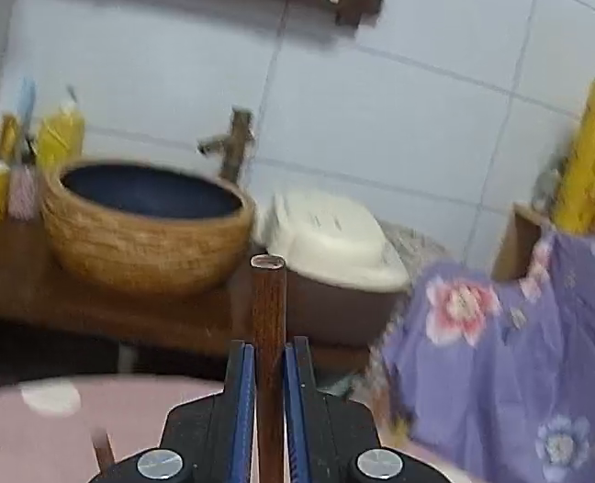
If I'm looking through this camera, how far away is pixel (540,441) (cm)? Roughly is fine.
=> 99 cm
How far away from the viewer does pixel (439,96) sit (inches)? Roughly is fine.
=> 50 in
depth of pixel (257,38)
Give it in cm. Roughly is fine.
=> 115 cm
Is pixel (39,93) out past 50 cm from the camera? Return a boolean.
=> true
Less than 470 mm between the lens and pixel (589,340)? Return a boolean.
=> false
